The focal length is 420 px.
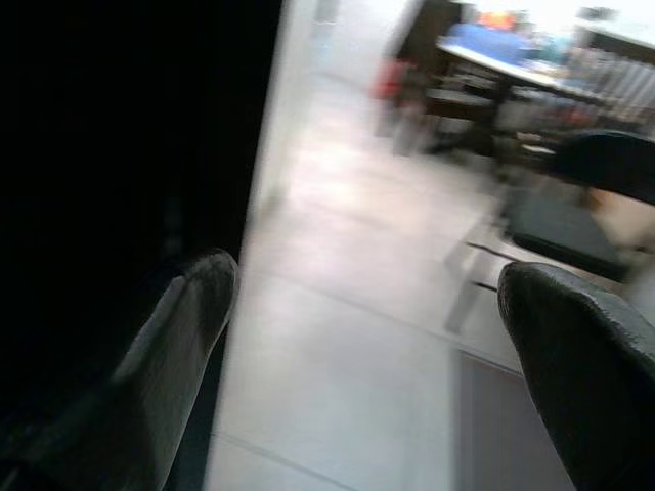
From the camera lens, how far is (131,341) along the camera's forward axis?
2.40 inches

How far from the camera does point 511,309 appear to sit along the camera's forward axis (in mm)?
97

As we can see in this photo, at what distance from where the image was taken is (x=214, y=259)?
91mm

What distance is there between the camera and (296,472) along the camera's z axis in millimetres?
811

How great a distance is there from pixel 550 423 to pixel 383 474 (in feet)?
2.858

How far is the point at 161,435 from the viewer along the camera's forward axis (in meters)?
0.068

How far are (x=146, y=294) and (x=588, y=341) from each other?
2.95 inches

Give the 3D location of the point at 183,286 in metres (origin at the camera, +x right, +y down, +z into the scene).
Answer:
(-0.026, 0.008, 0.074)

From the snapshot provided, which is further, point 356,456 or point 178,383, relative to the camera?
point 356,456

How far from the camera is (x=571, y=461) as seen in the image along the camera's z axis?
0.074m

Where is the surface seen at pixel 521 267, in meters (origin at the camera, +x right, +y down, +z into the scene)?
(0.044, 0.006, 0.095)

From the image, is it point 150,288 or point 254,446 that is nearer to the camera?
point 150,288

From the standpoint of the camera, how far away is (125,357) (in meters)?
0.059

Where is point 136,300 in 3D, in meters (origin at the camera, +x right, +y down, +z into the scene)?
(-0.032, 0.010, 0.070)

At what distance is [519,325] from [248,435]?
855mm

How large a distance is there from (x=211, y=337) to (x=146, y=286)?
0.023m

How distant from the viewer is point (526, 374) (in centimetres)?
9.0

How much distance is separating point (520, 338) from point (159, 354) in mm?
75

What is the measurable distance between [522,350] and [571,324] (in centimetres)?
2.0

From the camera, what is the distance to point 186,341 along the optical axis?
0.075 m

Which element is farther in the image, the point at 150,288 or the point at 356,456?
the point at 356,456
